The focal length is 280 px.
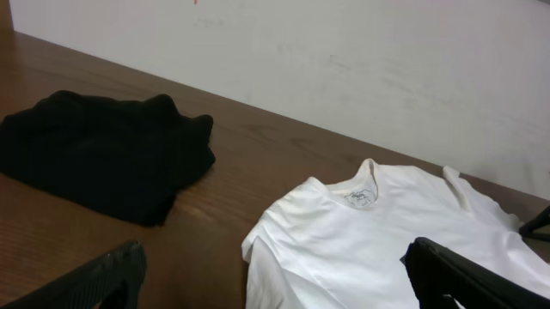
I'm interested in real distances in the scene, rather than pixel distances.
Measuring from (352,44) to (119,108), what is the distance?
1.379ft

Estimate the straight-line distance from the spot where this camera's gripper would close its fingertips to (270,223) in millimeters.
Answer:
230

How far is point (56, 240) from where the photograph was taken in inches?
9.45

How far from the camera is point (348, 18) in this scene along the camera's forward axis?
0.511 m

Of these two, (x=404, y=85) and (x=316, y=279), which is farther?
(x=404, y=85)

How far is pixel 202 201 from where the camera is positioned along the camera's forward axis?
332 mm

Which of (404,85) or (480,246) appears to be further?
(404,85)

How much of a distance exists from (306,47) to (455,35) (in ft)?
0.912

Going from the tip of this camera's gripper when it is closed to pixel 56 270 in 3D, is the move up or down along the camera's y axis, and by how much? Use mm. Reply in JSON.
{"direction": "down", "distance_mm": 59}

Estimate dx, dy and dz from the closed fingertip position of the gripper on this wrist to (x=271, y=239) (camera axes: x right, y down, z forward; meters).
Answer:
(-0.006, 0.059, 0.212)

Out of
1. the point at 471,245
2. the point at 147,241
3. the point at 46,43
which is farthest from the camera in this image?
the point at 46,43

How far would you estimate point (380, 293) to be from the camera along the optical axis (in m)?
0.298

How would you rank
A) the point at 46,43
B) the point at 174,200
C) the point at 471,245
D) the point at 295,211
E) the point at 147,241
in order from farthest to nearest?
the point at 46,43 > the point at 471,245 > the point at 295,211 > the point at 174,200 > the point at 147,241

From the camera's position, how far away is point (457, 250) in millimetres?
401

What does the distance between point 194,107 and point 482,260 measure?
52.5 cm

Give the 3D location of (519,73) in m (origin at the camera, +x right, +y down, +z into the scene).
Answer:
(0.478, -0.162, 0.546)

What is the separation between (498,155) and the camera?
64.1cm

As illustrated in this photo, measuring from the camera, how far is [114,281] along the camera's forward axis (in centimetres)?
7.8

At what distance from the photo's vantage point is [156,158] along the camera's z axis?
1.023 ft

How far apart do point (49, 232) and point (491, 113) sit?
76.2 centimetres

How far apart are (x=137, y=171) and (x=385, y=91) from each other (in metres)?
0.491

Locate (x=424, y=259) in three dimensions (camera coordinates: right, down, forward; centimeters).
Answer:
(4.6, 3.3, 8.6)

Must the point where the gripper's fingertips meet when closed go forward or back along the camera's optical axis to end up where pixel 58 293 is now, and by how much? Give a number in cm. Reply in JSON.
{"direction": "back", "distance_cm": 3.6}

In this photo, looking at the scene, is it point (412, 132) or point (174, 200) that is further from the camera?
point (412, 132)

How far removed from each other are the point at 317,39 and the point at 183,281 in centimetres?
47.0

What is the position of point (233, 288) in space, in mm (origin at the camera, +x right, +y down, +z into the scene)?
(-40, 122, 253)

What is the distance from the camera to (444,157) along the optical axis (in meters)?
0.651
